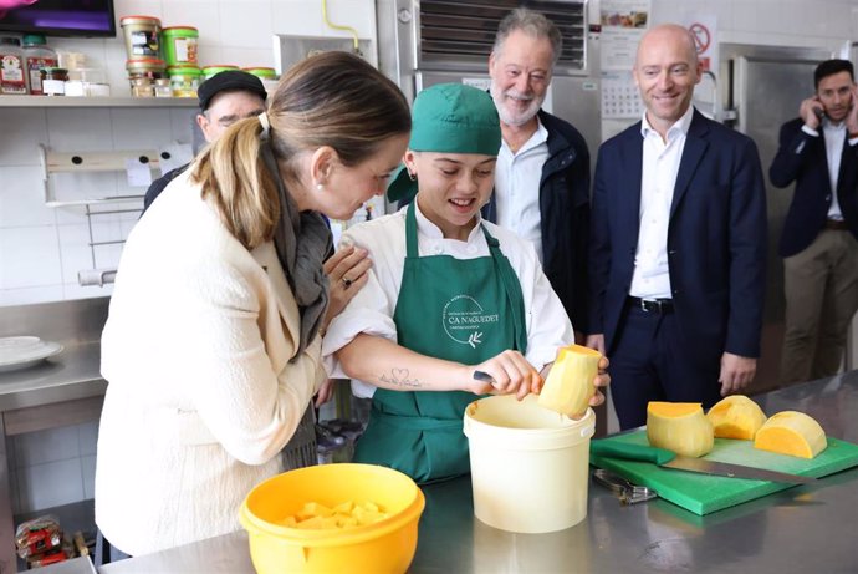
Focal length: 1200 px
Q: Any idea how wide the green surgical cap @ 449,127 is? I need it in meters. Number only.
A: 0.15
Q: Any idea how wide the white plastic bucket @ 527,465 is? I need it in meters. Number only.
A: 0.22
Q: Taking depth into account, what's the distance between the gray scarf @ 302,255 and the black trousers @ 657,366? I need it in meters. Number only.
A: 1.54
Q: The metal utensil @ 689,463 — how long is it? I need it in meters. Number only.
A: 0.37
Q: the gray scarf @ 302,255 vs the black trousers @ 657,366, which is further away
A: black trousers
Q: What is the maximum extent of the green surgical cap @ 449,127? I need it in meters. Number only.
A: 0.24
Q: hey which is further back, the white plastic bucket @ 527,465 or the green surgical cap @ 449,127
A: green surgical cap
Q: For the log: distance between the white plastic bucket @ 527,465 and the metal utensil @ 689,463? I need it in meters. Number only.
A: 0.35
